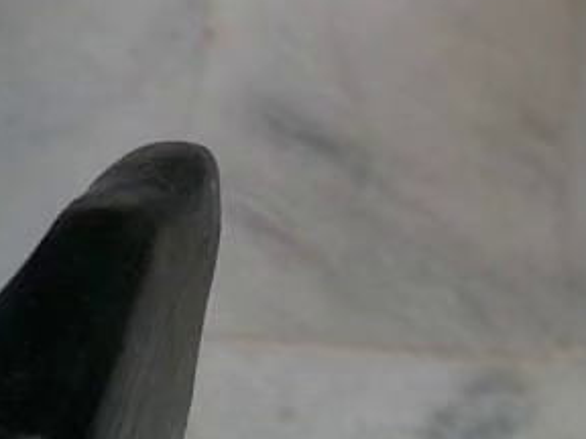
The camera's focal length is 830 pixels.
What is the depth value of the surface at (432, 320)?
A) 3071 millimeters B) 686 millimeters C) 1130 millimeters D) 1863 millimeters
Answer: B
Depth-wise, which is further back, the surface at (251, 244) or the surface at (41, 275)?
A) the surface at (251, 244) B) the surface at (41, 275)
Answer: A
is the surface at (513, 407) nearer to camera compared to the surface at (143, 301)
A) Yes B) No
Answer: B
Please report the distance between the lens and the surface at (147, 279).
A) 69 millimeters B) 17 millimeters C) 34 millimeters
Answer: A
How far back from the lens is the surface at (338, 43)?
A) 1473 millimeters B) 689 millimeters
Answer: B
